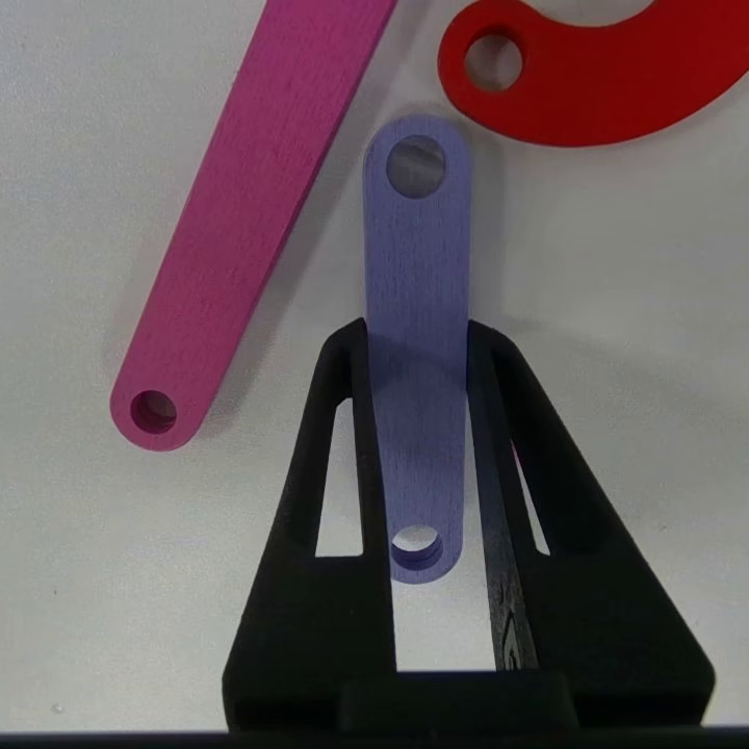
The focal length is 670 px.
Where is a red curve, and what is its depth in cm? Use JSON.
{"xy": [613, 82], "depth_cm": 10.7}
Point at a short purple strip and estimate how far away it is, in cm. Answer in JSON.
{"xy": [416, 240], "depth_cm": 11.0}
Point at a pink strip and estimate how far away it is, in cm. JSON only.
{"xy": [252, 217], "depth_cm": 11.9}
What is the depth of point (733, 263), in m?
0.123
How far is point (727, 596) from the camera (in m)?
0.147
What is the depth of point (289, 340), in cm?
13.1
